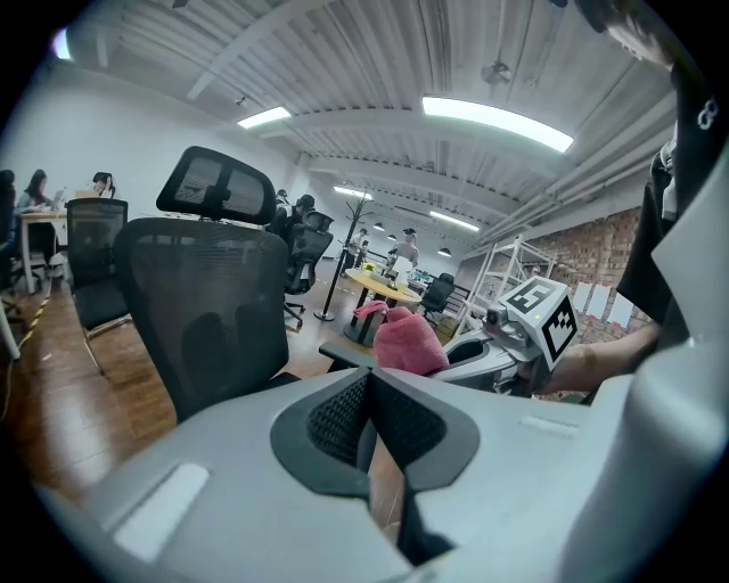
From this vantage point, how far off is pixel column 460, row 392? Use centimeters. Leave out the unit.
7.2
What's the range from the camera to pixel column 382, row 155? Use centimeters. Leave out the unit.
291.1
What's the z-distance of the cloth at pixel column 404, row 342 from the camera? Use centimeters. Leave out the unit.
18.1
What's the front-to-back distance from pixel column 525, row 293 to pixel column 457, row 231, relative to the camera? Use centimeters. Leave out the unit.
430.6
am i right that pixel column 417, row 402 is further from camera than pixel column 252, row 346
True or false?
false
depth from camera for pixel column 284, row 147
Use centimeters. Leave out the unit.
315.9
